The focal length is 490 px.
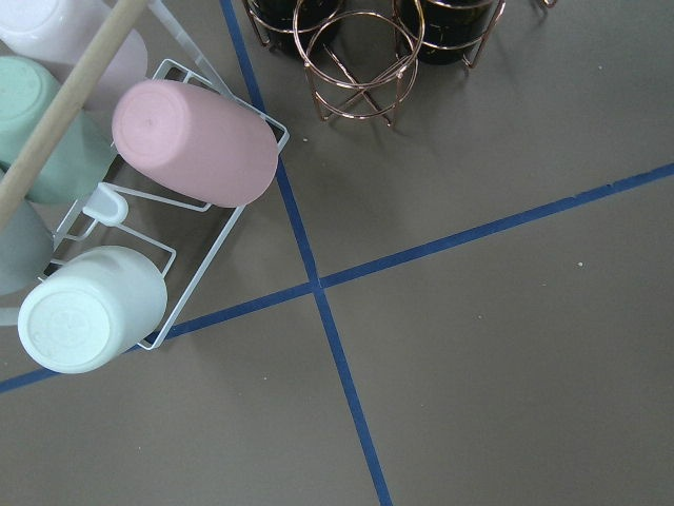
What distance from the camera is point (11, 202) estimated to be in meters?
0.22

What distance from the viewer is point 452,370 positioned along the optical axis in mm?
414

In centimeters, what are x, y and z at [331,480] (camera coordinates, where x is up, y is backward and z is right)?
(-19.0, -41.5, -0.5)

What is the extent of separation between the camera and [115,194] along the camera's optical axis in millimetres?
277

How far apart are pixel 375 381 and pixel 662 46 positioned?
1.251ft

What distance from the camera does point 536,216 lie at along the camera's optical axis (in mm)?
418

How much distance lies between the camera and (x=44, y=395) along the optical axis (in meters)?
0.43

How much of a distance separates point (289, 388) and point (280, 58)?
0.29 metres

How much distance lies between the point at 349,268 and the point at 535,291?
6.26 inches

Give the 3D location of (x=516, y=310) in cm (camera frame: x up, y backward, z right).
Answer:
(-4.6, -41.5, 15.1)

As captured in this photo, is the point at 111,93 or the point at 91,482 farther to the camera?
the point at 91,482

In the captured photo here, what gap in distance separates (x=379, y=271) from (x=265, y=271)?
0.324 ft

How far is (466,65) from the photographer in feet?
1.41

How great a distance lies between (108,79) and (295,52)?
202 millimetres

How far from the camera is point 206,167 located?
0.30m

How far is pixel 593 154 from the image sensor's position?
0.42m

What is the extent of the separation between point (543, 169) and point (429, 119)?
107 millimetres

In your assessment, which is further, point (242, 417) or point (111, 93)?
point (242, 417)

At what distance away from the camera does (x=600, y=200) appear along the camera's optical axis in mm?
416

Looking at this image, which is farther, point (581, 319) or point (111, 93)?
point (581, 319)

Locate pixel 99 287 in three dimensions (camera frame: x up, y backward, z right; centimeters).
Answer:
(-1.8, -27.7, -13.5)
